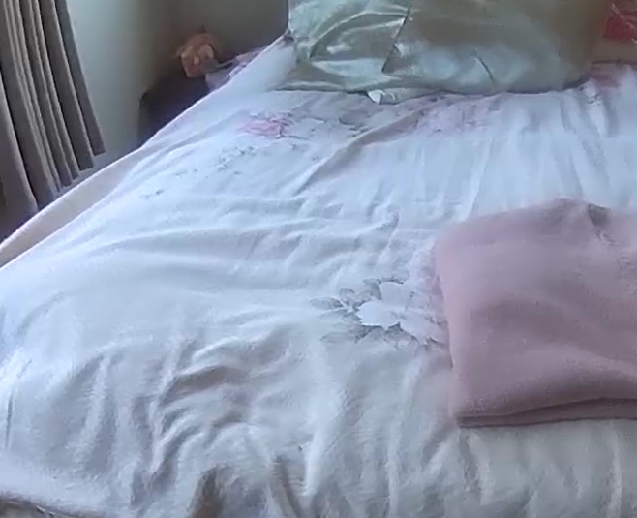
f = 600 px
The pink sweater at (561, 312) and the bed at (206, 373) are 328 mm apart.
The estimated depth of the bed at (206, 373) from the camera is 541 mm.
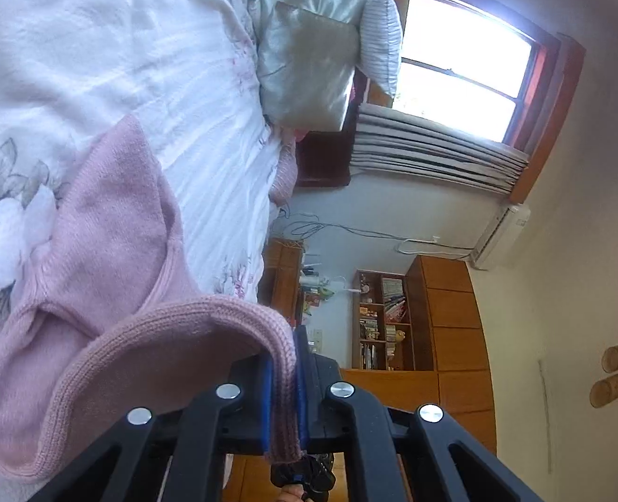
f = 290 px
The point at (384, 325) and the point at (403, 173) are 1497 mm apart.
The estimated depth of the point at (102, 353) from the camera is 92 mm.
